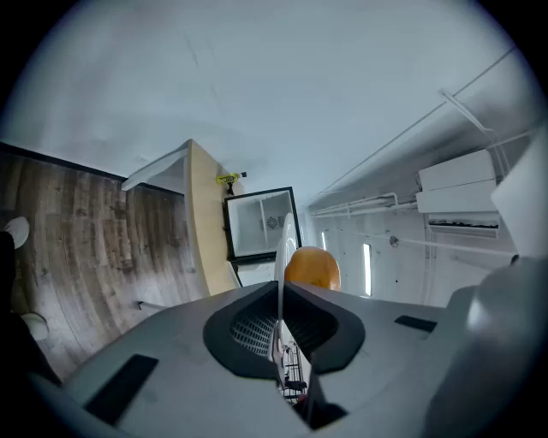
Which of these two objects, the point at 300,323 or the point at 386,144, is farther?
the point at 386,144

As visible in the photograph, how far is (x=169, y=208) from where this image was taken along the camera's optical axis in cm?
107.5

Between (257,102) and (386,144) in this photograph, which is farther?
(386,144)

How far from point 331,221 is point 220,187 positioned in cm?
470.6

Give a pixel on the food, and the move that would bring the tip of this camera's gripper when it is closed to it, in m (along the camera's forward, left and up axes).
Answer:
(312, 268), offset (0.015, -0.029, 0.002)

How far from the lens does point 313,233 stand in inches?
200.45

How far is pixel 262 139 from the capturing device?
0.666 meters

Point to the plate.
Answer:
(282, 251)

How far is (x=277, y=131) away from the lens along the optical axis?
61.9 cm

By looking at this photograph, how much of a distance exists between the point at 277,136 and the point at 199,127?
1.347ft

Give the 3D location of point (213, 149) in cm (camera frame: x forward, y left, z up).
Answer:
(66.5, 36.7, 40.6)

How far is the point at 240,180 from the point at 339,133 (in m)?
0.975

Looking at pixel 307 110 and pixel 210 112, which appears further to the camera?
pixel 307 110

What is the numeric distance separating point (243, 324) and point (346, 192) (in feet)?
11.931

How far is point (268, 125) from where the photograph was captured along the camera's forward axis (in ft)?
1.840

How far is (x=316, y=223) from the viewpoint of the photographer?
5.084 m

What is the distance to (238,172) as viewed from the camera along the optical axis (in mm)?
1073

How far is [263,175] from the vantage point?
126.0 centimetres

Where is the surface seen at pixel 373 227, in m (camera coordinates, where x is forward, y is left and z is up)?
(2.731, -2.407, -0.246)
